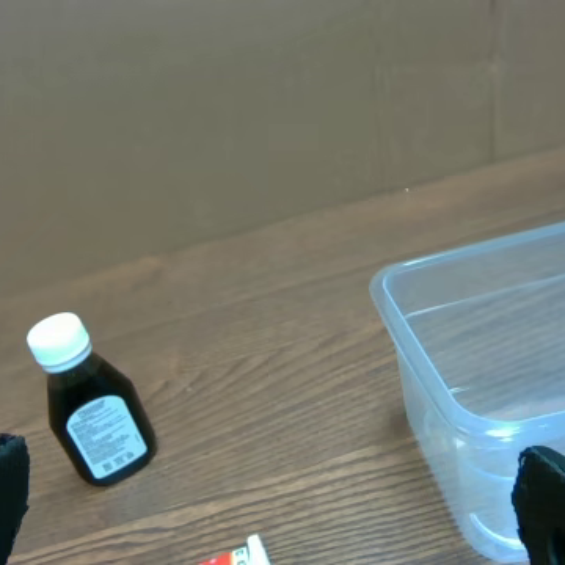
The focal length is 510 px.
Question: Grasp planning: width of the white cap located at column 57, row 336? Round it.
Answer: 1 in.

